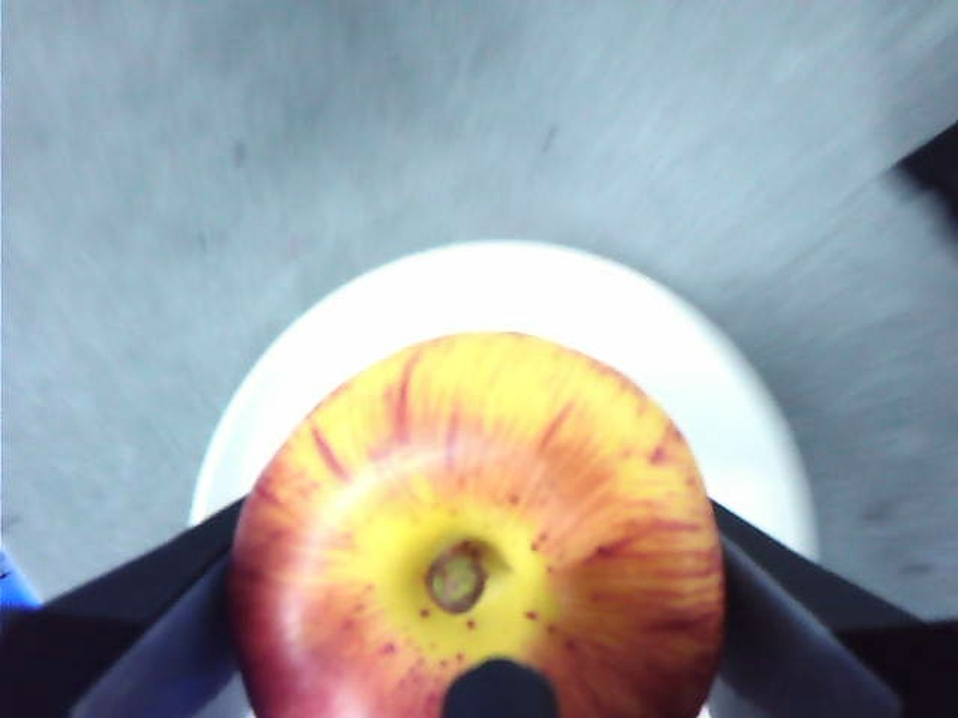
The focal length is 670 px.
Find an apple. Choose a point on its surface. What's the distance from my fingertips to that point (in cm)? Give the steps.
Where the fingertips would meet: at (490, 487), depth ≈ 13.4 cm
Apple: at (487, 500), depth ≈ 8.4 cm
Forward = object depth - fingertip depth = 8.4 - 13.4 = -5.0 cm
Right of the fingertips ≈ 0.0 cm
Down from the fingertips ≈ -0.8 cm
Total distance = √(forward² + right² + down²) = √((-5.0)² + 0.0² + (-0.8)²) = 5.1 cm
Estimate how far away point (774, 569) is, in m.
0.097
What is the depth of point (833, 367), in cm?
26.1
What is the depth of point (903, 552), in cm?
25.3
